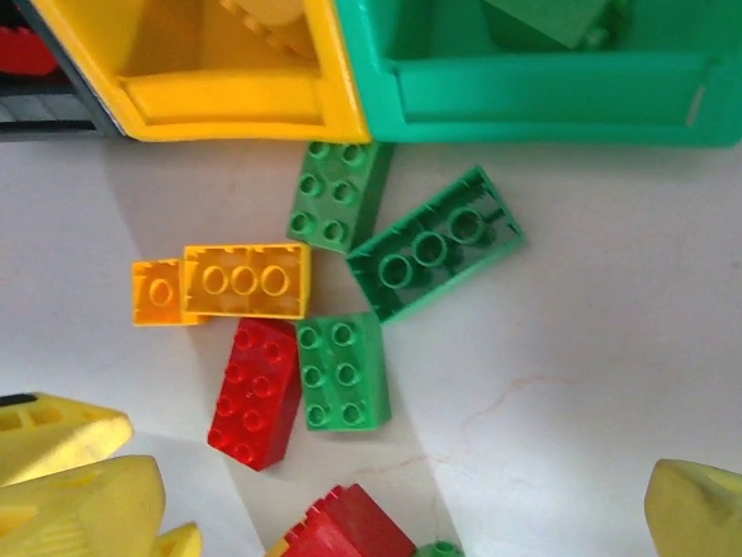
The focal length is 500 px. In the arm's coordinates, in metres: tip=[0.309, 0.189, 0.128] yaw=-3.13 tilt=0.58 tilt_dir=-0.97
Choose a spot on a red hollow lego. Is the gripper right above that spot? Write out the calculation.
Red hollow lego: pixel (22, 51)
Going straight down, the gripper lands at: (500, 389)
Offset right in the image ≈ -0.231 m
Offset up in the image ≈ 0.161 m
Image right, in the arm's axes = (cos(yaw), sin(yaw)) = (cos(-3.13), sin(-3.13)) = (-1.000, -0.012)
Image up, in the arm's axes = (-sin(yaw), cos(yaw)) = (0.012, -1.000)
Move = offset right * image right + offset up * image up = -0.231 * (-1.000, -0.012) + 0.161 * (0.012, -1.000) = (0.233, -0.158) m
New position = tip + move = (0.309, 0.189) + (0.233, -0.158) = (0.542, 0.031) m
Distance to move = sqrt(0.233^2 + (-0.158)^2) = 0.282 m
Lined up (within 0.02 m)? 0.282 >= 0.02, so no
